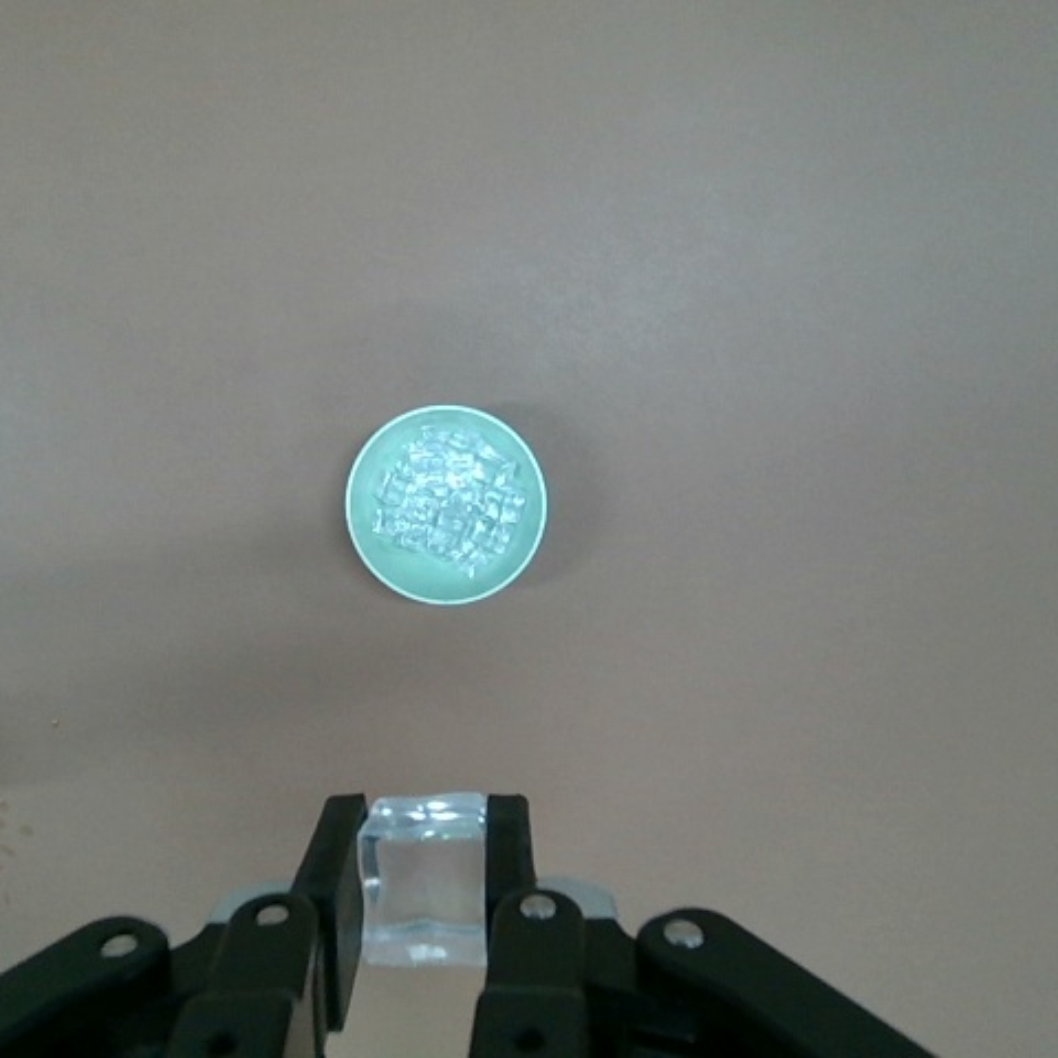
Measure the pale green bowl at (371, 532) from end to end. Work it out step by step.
Actual size ≈ 13.9 cm
Edges: (344, 505), (549, 505)
Size in pixels = 549 - 344 = 205 px
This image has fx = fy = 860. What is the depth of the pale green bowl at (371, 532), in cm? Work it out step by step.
Depth = focal length · actual size / size in pixels = 860 · 13.9 / 205 = 58.3 cm
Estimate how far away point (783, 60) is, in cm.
57.0
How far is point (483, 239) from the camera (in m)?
0.59
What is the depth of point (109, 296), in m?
0.60
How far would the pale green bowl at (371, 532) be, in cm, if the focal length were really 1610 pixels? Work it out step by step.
Depth = focal length · actual size / size in pixels = 1610 · 13.9 / 205 = 109.2 cm
